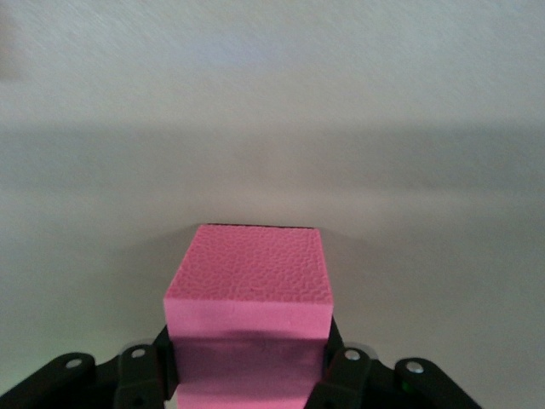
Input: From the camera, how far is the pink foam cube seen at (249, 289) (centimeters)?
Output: Approximately 11.8 cm.
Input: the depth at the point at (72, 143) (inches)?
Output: Around 6.1 in.
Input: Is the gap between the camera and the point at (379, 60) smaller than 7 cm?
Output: no
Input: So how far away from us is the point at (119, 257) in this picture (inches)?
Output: It's 7.0 in away.
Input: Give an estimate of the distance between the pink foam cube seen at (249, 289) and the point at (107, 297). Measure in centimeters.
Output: Close to 11.3 cm.
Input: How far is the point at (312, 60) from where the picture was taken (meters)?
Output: Looks like 0.141 m.
